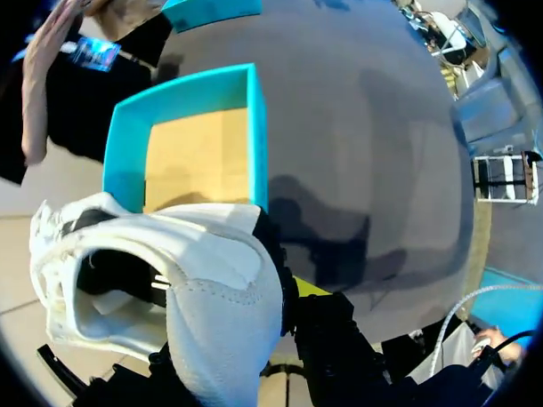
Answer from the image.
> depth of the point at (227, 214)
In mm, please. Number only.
109
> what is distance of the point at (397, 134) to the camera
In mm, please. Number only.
348
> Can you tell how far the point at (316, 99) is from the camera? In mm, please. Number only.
362
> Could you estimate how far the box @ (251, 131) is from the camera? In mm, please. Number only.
228
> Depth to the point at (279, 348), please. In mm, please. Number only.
367
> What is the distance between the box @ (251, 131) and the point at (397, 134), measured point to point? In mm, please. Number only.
350
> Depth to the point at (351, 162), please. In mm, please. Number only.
357
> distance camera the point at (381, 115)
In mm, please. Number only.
351
